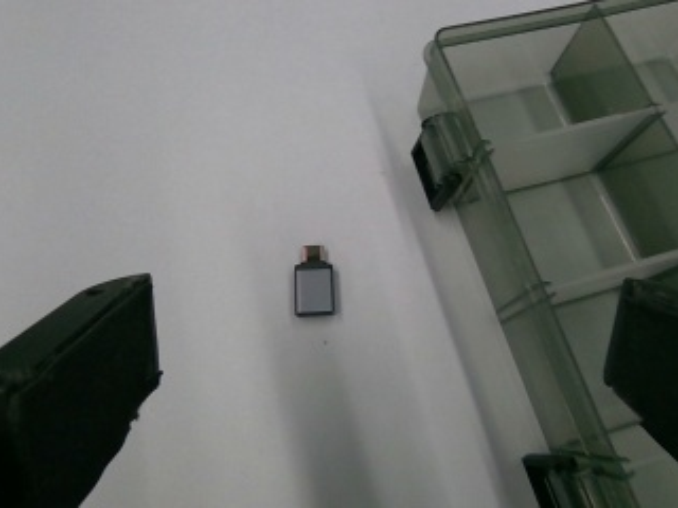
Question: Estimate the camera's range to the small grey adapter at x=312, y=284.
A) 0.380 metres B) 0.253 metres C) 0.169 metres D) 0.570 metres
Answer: C) 0.169 metres

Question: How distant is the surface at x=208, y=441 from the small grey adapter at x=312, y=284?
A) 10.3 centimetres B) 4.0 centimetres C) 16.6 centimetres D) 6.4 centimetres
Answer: D) 6.4 centimetres

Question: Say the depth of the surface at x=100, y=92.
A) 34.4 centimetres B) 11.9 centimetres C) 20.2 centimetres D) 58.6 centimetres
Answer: C) 20.2 centimetres

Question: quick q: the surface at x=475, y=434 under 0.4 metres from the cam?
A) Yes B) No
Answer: A) Yes

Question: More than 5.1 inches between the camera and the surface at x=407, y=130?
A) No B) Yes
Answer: B) Yes

